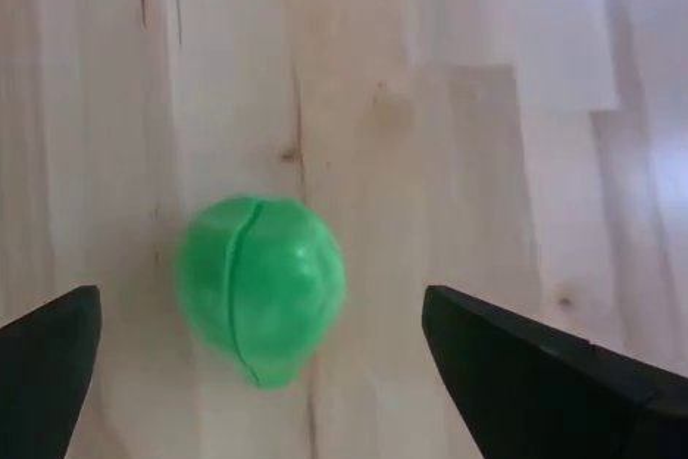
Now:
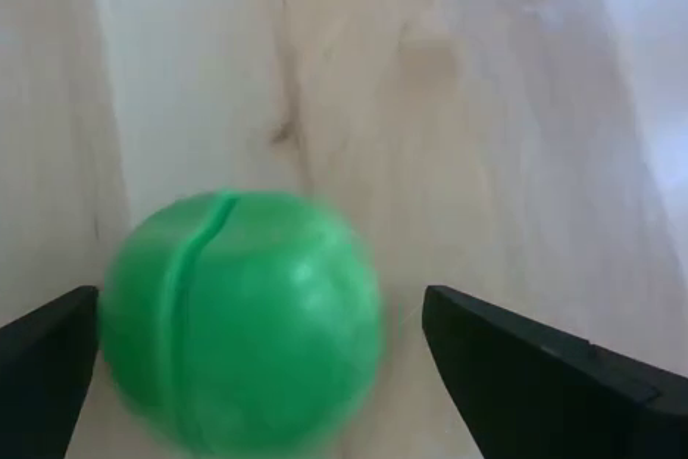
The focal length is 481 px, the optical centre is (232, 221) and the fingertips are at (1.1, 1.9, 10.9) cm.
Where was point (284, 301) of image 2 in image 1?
[290, 267]
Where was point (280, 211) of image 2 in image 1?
[290, 213]
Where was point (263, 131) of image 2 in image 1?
[276, 152]
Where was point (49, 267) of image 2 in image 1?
[125, 235]
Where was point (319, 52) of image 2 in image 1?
[318, 99]
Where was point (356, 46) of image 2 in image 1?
[344, 97]
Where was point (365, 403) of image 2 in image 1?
[329, 335]
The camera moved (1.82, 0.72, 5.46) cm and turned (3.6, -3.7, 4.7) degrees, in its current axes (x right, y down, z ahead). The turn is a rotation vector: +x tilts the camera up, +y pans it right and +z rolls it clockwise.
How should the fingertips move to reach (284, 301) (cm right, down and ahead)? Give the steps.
Same point in image 1: (290, 267)
Lens distortion: small
Corrected for the turn = (290, 267) rotated by (-3.6, 3.7, -4.7) degrees = (327, 292)
Parallax in x = 327 - 284 = 43 px
Pixels from centre = 327 - 232 = 95 px
Depth = (focal length · move right - pixels from centre · move ahead) / parallax = (481 · 1.82 - 95 · 5.46) / 43 = (875.42 - 518.7) / 43 = 356.72 / 43 = 8.3 cm
Right of the camera = (x - centre x) · depth / focal length = (284 - 232) · 8.3 / 481 = 0.9 cm
Down from the camera = (y - centre y) · depth / focal length = (301 - 221) · 8.3 / 481 = 1.4 cm
Offset = (right, down, depth) - fingertips = (0.9, 1.4, 8.3) - (1.1, 1.9, 10.9) = (-0.2, -0.5, -2.6) cm
Between the fingers? maybe
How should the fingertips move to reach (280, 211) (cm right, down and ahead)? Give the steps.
Same point in image 1: (290, 213)
Lens distortion: small
Corrected for the turn = (290, 213) rotated by (-3.6, 3.7, -4.7) degrees = (322, 237)
Parallax in x = 322 - 280 = 42 px
Pixels from centre = 322 - 232 = 90 px
Depth = (focal length · move right - pixels from centre · move ahead) / parallax = (481 · 1.82 - 90 · 5.46) / 42 = (875.42 - 491.4) / 42 = 384.02 / 42 = 9.1 cm
Right of the camera = (x - centre x) · depth / focal length = (280 - 232) · 9.1 / 481 = 0.9 cm
Down from the camera = (y - centre y) · depth / focal length = (211 - 221) · 9.1 / 481 = -0.2 cm
Offset = (right, down, depth) - fingertips = (0.9, -0.2, 9.1) - (1.1, 1.9, 10.9) = (-0.2, -2.1, -1.8) cm
Between the fingers? no
